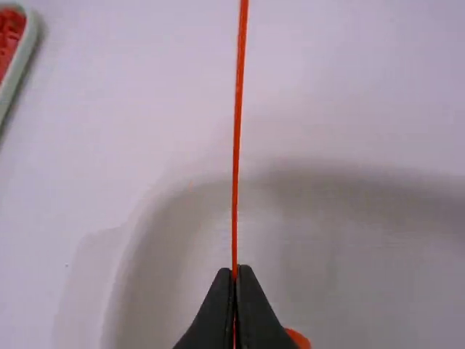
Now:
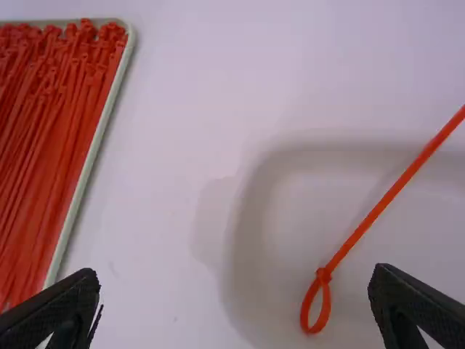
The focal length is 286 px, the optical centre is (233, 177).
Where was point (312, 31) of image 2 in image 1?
[256, 23]
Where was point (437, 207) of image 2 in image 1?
[416, 267]
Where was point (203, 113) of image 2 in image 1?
[115, 129]
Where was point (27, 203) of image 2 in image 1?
out of view
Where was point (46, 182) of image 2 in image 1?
out of view
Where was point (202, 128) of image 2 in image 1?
[113, 148]
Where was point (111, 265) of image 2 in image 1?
out of view
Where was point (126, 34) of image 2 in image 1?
[27, 25]
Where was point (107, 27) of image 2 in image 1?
[2, 16]
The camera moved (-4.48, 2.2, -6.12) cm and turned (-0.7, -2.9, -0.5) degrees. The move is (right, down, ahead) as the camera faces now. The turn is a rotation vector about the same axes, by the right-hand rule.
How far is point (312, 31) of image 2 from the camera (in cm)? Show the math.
In image 1: (256, 23)
Lens distortion: small
With the camera's turn undone = (256, 23) rotated by (0.7, 2.9, 0.5) degrees = (272, 18)
Shift in x = 272 − 312 = -40 px
Pixels from centre = 272 − 233 = 39 px
Depth = (focal length × move right − pixels from centre × move ahead) ÷ shift = (286 × (-4.48) − 39 × (-6.12)) ÷ (-40) = (-1281.28 − (-238.68)) ÷ (-40) = -1042.6 ÷ (-40) = 26.1 cm
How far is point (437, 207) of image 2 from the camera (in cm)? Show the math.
In image 1: (416, 267)
Lens distortion: small
With the camera's turn undone = (416, 267) rotated by (0.7, 2.9, 0.5) degrees = (436, 268)
Shift in y = 268 − 207 = 61 px
Pixels from centre = 268 − 177 = 91 px
Depth = (focal length × move down − pixels from centre × move ahead) ÷ shift = (286 × 2.2 − 91 × (-6.12)) ÷ 61 = (629.2 − (-556.92)) ÷ 61 = 1186.12 ÷ 61 = 19.4 cm
